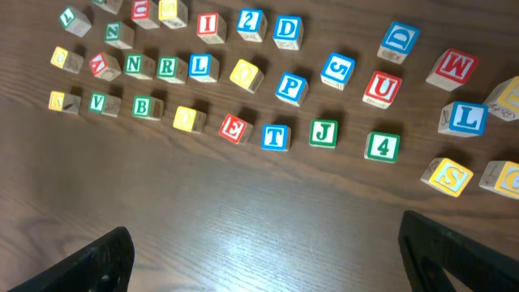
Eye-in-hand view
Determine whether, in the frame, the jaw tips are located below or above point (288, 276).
above
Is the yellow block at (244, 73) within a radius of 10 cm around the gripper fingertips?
no
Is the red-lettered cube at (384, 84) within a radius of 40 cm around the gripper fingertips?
yes
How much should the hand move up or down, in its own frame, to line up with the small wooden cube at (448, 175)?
6.7 cm down
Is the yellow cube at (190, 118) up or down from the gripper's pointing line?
down
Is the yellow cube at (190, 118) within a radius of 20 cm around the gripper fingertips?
no
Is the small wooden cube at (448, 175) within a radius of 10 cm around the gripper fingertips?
no
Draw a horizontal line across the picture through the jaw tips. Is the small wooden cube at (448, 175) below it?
no
